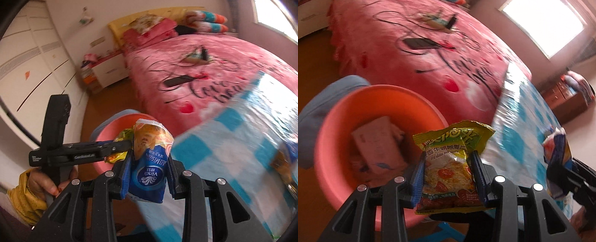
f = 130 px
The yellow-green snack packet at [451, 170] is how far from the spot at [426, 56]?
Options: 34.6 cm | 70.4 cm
34.6 cm
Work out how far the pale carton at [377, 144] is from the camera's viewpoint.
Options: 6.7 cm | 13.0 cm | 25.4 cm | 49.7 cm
25.4 cm
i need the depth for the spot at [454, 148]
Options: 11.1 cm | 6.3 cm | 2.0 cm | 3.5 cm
11.1 cm
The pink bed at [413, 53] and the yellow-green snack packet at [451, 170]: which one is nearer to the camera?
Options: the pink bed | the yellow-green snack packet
the yellow-green snack packet
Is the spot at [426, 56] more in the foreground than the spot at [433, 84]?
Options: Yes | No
No
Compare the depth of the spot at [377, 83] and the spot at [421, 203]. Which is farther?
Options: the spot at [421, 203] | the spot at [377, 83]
the spot at [377, 83]
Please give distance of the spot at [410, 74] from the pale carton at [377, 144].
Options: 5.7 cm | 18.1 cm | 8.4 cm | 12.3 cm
18.1 cm
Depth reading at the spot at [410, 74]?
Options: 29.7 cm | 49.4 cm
29.7 cm
